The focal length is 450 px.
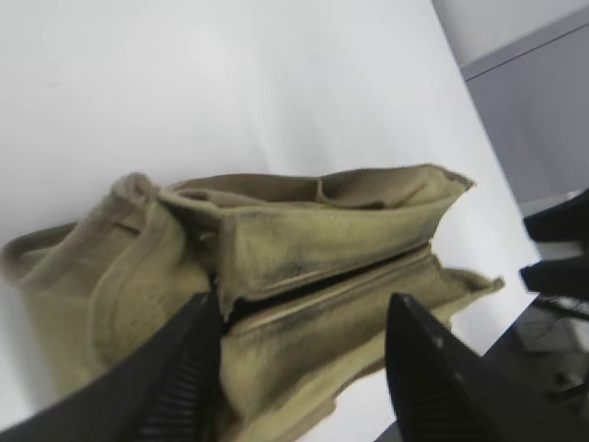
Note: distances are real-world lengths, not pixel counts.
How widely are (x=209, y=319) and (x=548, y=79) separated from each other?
0.874 meters

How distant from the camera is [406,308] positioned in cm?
10.6

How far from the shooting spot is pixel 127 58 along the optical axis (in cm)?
34.6

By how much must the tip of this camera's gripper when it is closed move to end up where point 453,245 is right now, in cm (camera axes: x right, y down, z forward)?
(19.4, 1.7, 44.2)

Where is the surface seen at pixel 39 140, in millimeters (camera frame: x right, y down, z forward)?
(-164, -42, 294)

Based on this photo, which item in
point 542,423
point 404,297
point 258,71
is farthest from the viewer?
point 258,71

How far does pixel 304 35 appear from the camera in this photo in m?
0.488

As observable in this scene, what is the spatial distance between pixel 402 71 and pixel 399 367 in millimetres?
530

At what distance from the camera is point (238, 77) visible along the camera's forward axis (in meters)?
0.416

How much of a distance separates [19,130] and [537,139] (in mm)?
884

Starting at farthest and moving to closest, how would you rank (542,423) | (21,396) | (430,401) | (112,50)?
(112,50) > (21,396) > (430,401) > (542,423)

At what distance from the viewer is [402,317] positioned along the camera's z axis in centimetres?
10.6

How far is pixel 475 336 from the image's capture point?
1.845 feet

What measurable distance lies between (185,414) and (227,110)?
33.7 cm

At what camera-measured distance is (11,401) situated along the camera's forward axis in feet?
0.839

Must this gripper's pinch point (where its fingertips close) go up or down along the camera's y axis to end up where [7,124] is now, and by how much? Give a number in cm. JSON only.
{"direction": "up", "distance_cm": 8.3}

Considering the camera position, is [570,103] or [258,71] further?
[570,103]

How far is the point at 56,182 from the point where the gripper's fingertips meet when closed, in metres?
0.237

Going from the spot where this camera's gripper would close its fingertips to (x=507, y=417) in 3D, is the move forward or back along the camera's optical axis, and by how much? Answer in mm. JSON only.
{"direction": "back", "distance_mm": 53}

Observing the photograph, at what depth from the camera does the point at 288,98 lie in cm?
45.3

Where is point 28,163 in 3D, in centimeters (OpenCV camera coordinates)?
(-16.8, -2.7, 28.8)

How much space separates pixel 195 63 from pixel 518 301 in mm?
537

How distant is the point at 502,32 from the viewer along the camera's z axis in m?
0.757

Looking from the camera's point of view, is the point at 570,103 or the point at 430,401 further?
the point at 570,103

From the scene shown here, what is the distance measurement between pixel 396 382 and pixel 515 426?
0.156 ft

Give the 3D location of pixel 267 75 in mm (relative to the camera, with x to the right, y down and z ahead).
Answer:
(-26, -127, 442)

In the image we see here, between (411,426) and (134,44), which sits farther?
(134,44)
